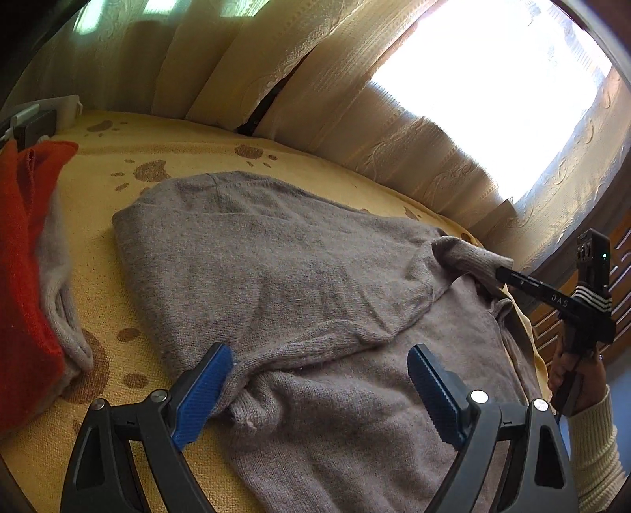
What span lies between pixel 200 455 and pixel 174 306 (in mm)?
74

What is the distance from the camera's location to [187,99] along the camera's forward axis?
23.1cm

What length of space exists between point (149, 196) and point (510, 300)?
467 mm

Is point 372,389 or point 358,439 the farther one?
point 372,389

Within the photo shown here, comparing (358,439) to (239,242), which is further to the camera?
(239,242)

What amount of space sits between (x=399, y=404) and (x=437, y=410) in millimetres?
72

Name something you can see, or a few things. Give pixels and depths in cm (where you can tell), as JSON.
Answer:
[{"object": "cuff", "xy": [469, 257], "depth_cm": 26.6}, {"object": "yellow blanket", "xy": [118, 158]}, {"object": "cream sleeve", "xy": [592, 442]}, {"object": "wooden door", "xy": [619, 253]}, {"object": "folded red garment", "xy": [24, 276]}, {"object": "grey knitted sweater", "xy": [284, 276], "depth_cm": 15.3}]

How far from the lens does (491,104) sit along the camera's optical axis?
10.74 inches

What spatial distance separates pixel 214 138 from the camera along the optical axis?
0.255m

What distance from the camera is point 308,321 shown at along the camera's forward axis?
0.141 m

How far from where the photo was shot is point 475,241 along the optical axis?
473 millimetres

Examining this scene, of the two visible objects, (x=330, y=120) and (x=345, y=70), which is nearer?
(x=345, y=70)

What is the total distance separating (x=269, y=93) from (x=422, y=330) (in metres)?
0.336

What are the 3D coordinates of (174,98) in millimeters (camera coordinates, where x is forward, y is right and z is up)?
(222, -201, 249)

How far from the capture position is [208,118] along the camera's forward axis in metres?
0.260

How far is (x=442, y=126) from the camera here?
1.066ft

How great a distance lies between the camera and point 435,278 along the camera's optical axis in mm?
257

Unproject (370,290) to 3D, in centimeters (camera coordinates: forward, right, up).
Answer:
(19.1, 4.2, -1.0)
